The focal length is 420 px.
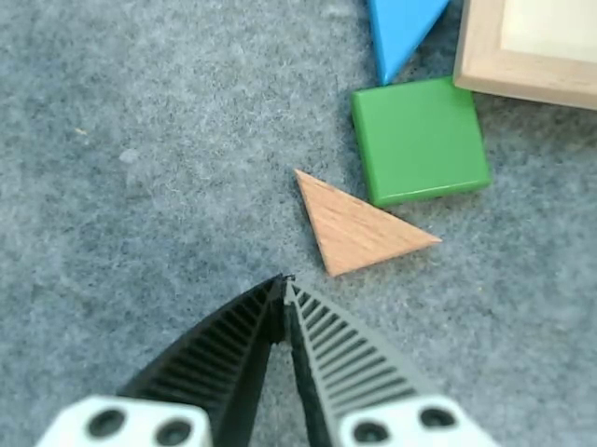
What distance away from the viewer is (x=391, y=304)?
0.434 feet

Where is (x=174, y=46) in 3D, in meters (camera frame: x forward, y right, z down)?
(0.142, -0.041, -0.060)

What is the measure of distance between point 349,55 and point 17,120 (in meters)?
0.114

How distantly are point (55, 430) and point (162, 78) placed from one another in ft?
0.361

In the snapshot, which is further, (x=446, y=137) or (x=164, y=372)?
(x=446, y=137)

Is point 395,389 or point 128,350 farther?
point 128,350

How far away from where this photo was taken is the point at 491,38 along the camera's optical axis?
5.00 inches

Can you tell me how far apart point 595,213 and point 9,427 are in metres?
0.200

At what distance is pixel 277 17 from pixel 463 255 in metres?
0.098

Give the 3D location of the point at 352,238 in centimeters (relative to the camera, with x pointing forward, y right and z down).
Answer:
(12.6, 1.6, 0.4)

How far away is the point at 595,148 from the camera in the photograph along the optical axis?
13.1 centimetres

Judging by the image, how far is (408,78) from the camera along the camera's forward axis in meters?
0.137

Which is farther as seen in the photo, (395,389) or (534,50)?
(534,50)

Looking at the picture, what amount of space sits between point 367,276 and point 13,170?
123 mm

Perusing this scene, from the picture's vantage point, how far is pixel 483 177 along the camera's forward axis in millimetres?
125

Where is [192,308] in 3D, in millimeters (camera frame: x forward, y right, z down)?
(136, -34, 27)

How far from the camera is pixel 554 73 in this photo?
125mm

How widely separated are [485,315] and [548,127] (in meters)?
0.062

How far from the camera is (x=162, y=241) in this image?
0.452 ft

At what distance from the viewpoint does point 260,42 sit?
140 mm

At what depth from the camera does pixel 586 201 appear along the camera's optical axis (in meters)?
0.131
